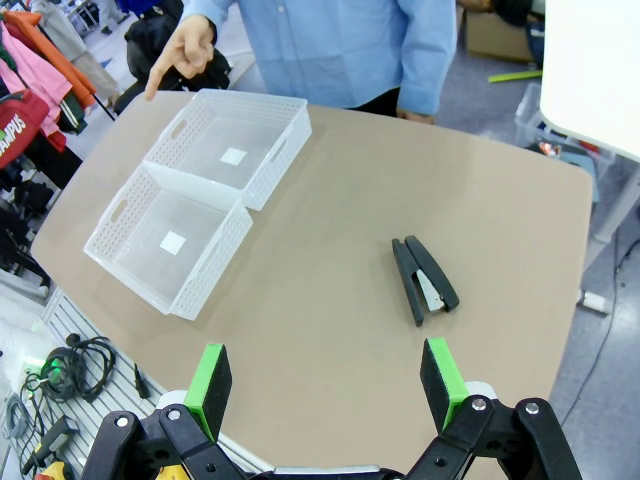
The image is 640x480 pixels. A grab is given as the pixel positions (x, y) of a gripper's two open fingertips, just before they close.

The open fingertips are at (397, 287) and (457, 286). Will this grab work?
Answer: Yes

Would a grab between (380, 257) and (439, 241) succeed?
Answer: No

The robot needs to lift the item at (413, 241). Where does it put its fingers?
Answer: [[396, 288], [448, 271]]

